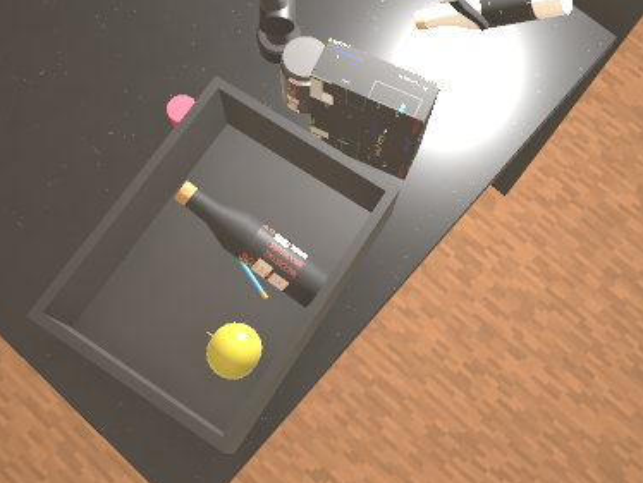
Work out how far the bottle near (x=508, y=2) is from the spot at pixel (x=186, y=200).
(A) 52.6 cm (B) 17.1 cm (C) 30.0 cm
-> (A)
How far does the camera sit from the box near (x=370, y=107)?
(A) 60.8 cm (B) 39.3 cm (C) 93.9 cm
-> (C)
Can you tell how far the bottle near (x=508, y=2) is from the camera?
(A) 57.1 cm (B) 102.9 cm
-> (B)
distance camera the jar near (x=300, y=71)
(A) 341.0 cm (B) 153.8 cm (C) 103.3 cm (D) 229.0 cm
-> (C)
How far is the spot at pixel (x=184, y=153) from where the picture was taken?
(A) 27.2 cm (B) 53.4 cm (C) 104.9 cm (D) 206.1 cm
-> (C)
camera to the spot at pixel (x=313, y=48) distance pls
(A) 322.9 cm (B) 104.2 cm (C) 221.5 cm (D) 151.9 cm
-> (B)
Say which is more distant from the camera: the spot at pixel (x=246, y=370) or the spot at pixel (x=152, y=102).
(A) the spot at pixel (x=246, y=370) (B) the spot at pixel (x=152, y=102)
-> (B)
